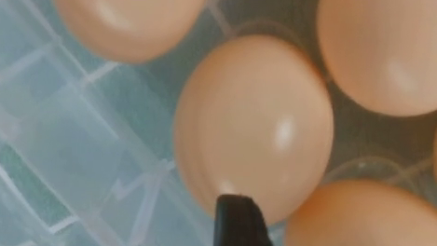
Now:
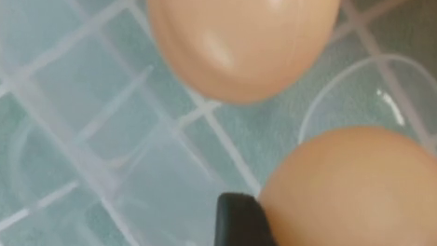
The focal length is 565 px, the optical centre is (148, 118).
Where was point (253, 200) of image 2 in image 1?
on the gripper
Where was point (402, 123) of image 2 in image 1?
hidden
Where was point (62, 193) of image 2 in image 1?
out of view
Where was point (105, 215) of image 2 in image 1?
[2, 185]
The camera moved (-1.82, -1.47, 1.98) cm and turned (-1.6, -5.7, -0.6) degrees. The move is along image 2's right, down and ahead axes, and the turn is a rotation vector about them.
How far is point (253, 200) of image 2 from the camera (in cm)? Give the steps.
Same point in image 1: it moves with the camera, so can't triangulate
Estimated depth ≈ 11.2 cm
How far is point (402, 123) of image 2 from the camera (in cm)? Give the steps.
Same point in image 1: hidden, so can't triangulate
Estimated depth ≈ 14.9 cm
